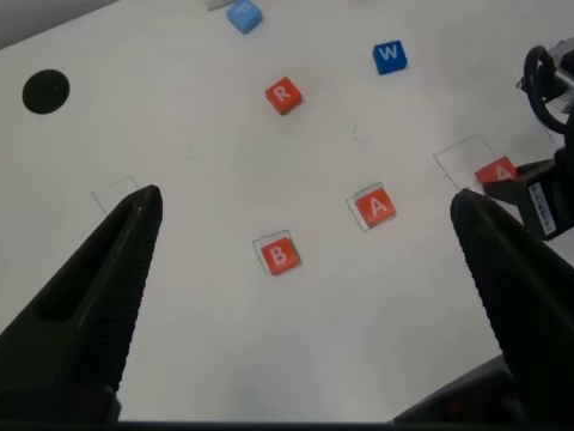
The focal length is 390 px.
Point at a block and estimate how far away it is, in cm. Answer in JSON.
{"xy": [389, 53], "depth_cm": 42.9}
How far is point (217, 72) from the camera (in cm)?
45.5
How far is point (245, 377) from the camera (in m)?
0.38
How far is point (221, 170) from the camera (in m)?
0.43
